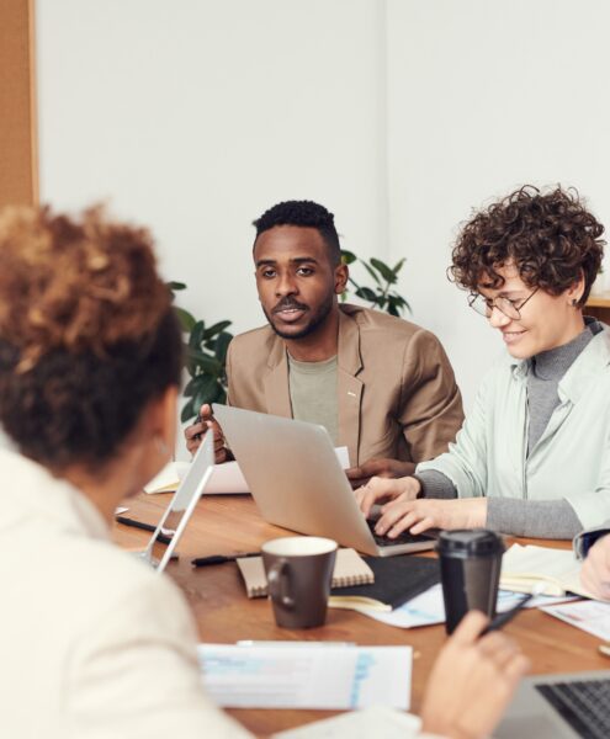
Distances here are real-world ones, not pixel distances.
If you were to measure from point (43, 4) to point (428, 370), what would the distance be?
7.82ft

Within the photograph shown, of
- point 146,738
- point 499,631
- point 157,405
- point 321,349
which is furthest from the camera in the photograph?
point 321,349

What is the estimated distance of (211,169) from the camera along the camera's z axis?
173 inches

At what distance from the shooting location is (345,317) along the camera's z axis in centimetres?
278

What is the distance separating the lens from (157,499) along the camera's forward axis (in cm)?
217

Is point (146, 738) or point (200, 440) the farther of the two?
point (200, 440)

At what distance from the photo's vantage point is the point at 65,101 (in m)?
4.09

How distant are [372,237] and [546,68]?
1.25 meters

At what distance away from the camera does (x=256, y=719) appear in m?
1.05

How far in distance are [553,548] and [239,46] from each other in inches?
131

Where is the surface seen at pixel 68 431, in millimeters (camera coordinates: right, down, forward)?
(-194, 51, 841)

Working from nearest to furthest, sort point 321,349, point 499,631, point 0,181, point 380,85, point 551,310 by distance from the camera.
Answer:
1. point 499,631
2. point 551,310
3. point 321,349
4. point 0,181
5. point 380,85

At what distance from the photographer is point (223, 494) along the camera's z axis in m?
2.19

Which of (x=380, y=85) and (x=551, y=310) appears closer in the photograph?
(x=551, y=310)

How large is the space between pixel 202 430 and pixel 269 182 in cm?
243

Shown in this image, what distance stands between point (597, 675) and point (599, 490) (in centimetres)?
75

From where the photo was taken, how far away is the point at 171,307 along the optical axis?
912 millimetres

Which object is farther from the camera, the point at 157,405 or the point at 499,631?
the point at 499,631

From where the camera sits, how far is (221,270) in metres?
4.44

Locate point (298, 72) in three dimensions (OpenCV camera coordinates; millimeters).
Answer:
(-28, -1337, 4605)

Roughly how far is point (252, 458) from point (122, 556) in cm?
107

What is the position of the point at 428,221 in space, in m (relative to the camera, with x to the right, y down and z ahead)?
(0.55, -0.66, 4.59)

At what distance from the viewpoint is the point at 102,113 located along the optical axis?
4.15m
